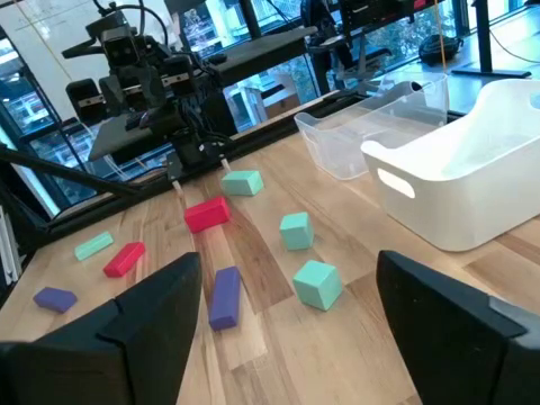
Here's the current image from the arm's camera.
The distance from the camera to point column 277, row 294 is 36.3 cm.
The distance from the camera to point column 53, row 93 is 260.2 cm.
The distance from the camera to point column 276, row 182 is 59.5 cm.
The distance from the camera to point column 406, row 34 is 337.6 cm.
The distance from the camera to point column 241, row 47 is 131.3 cm.
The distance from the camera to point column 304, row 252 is 40.7 cm.
